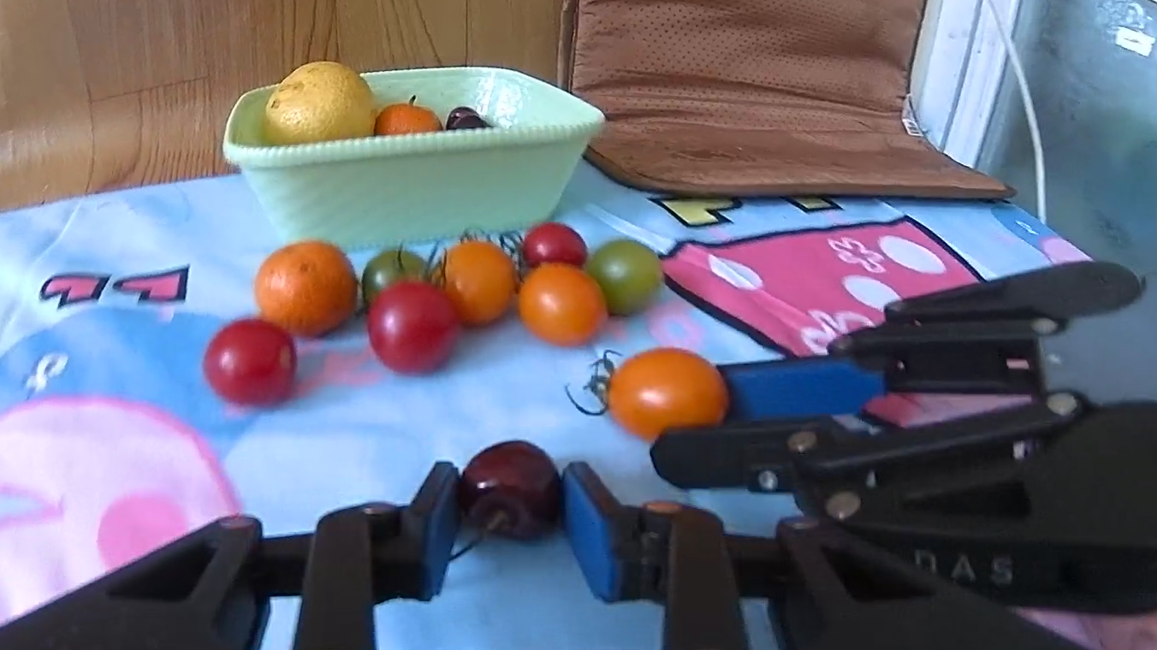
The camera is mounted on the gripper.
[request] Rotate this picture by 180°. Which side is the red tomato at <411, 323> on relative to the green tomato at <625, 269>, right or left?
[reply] right
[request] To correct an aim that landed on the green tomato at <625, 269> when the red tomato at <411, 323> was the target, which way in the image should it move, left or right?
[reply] left
